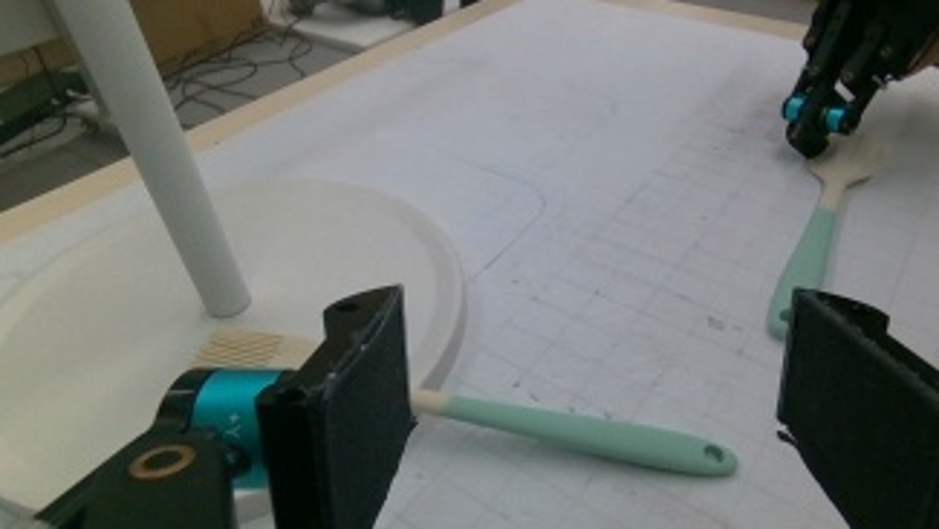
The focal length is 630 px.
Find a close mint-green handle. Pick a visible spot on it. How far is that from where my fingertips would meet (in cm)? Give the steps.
Where the fingertips would meet: at (588, 340), depth ≈ 11.4 cm
Close mint-green handle: at (660, 449), depth ≈ 22.5 cm
Forward = object depth − fingertip depth = 22.5 − 11.4 = 11.1 cm
Right of the fingertips ≈ 3.5 cm
Down from the fingertips ≈ 4.6 cm
Total distance = √(forward² + right² + down²) = √(11.1² + 3.5² + 4.6²) = 12.5 cm
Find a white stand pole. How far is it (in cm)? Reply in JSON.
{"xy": [218, 284], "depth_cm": 26.2}
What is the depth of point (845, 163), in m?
0.387
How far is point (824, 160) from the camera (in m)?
0.389
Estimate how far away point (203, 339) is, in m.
0.262
